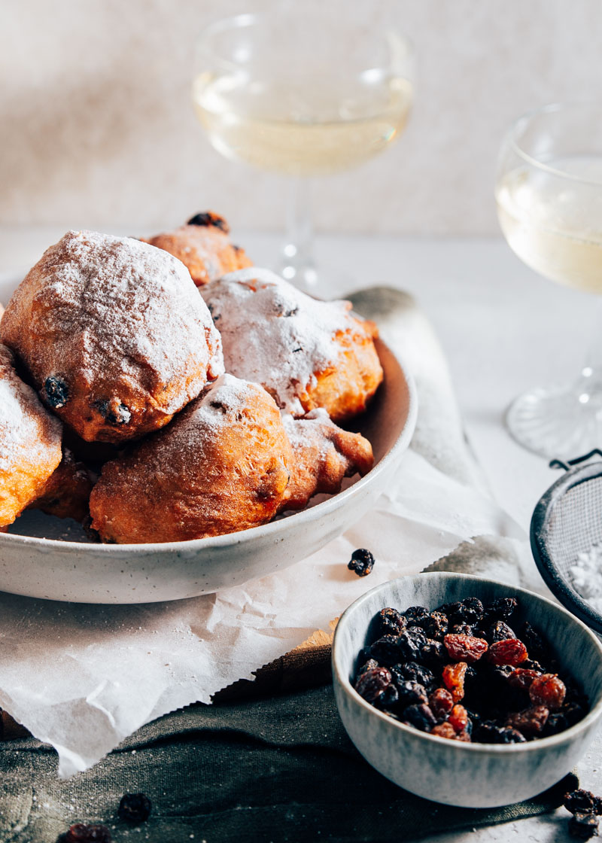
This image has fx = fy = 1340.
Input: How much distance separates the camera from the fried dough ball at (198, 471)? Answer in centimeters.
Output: Close to 43.2 cm.
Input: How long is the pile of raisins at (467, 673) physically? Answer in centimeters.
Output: 7.1 cm, roughly.
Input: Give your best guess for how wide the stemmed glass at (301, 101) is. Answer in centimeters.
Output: 11.8 cm wide.
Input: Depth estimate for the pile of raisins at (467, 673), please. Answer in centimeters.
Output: About 41.5 cm from the camera.
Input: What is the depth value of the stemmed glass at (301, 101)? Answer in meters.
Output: Close to 0.739 m.
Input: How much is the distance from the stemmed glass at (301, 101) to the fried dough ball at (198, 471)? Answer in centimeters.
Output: Estimated: 36.4 cm.
